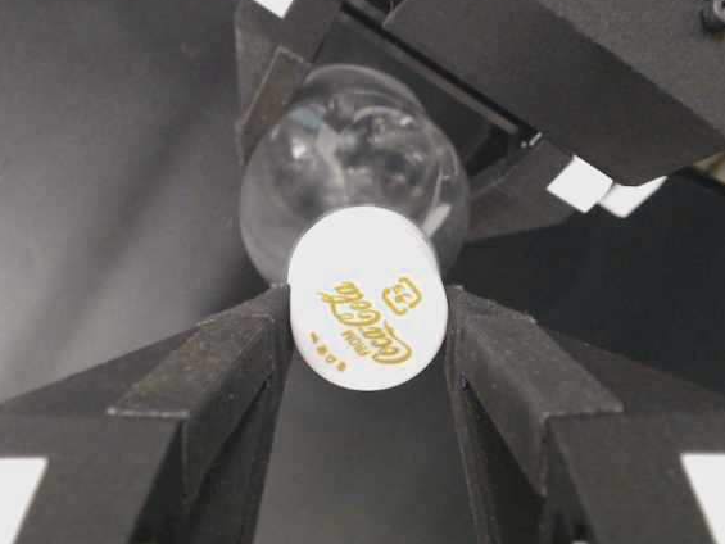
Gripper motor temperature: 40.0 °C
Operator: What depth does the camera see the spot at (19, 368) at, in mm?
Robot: 376
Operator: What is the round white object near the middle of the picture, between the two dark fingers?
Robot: A bottle cap
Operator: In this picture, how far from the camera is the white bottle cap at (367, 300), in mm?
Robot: 170
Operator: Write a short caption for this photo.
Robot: A gripper's dark fingers are on either side of the white Coca-Cola cap of a clear bottle.
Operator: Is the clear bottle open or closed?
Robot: The bottle is closed, with its cap on.
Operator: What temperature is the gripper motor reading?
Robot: 40.0 °C
